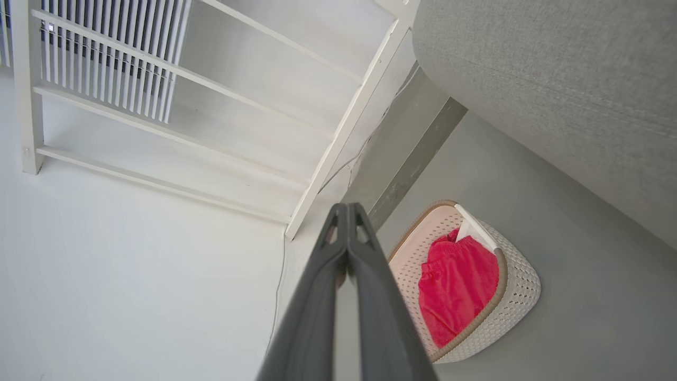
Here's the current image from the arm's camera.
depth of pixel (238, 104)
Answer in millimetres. Somewhere near 954 mm.
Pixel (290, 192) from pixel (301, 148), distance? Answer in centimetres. Somewhere around 19 cm.
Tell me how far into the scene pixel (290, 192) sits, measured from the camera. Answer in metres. I'd estimate 1.08 m.
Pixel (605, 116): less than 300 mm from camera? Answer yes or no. yes
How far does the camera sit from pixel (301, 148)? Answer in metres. Maybe 1.09 m.
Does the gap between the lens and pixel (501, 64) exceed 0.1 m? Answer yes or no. yes
